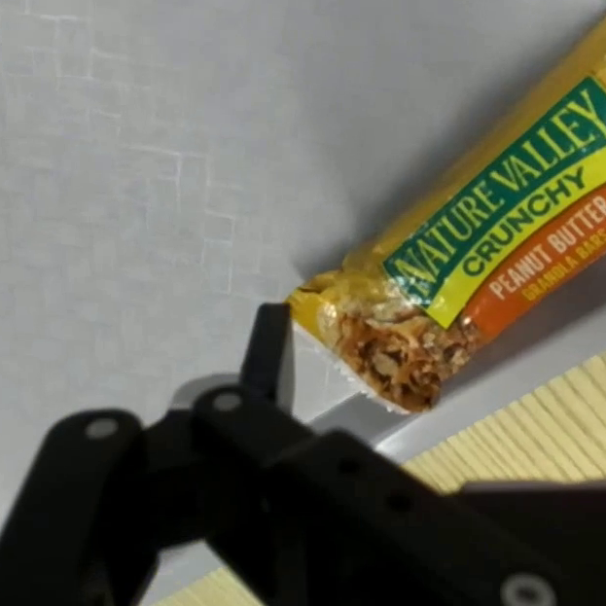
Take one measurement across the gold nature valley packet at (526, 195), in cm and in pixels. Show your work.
Real size ≈ 3.9 cm
Edge pixels: (482, 140), (583, 268)
Size in the image = √((583 − 482)² + (268 − 140)²) = 163 px
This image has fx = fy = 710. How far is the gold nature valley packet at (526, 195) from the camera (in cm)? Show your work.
Depth = focal length × real size / size in the image = 710 × 3.9 / 163 = 17.0 cm
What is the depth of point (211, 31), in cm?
18.1
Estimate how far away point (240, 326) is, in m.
0.216
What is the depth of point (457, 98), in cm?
18.4
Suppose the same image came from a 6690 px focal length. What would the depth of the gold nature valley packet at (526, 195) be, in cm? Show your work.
Depth = focal length × real size / size in the image = 6690 × 3.9 / 163 = 160.1 cm
